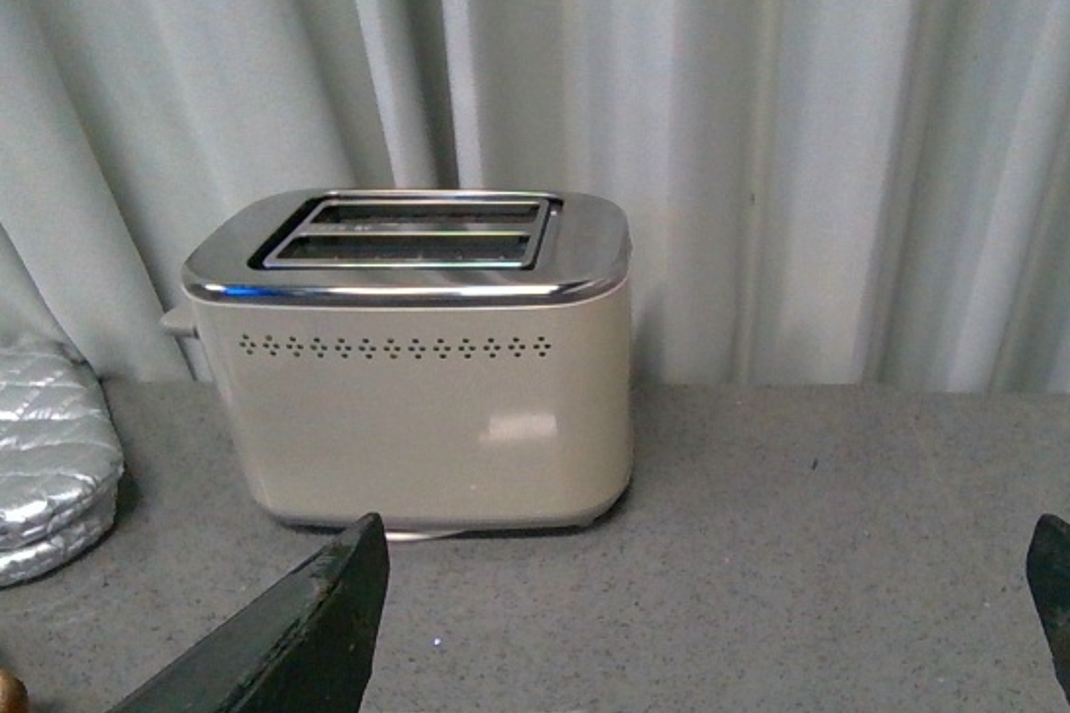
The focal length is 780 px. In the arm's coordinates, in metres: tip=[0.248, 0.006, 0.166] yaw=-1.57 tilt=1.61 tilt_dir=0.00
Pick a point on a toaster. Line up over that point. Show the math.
Toaster: pixel (422, 373)
Where the gripper would land: below the image
Error right in the image ≈ -0.124 m
Error up in the image ≈ 0.293 m
Image right, in the arm's axes = (cos(yaw), sin(yaw)) = (cos(-1.57), sin(-1.57)) = (0.001, -1.000)
Image up, in the arm's axes = (-sin(yaw), cos(yaw)) = (1.000, 0.001)
Move = error right × image right + error up × image up = -0.124 × (0.001, -1.000) + 0.293 × (1.000, 0.001) = (0.293, 0.124) m
Goal = tip + move = (0.248, 0.006) + (0.293, 0.124) = (0.541, 0.130) m
Length of the move = √(0.293² + 0.124²) = 0.318 m
Lined up before the move (within 0.02 m)? 0.318 ≥ 0.02, so no
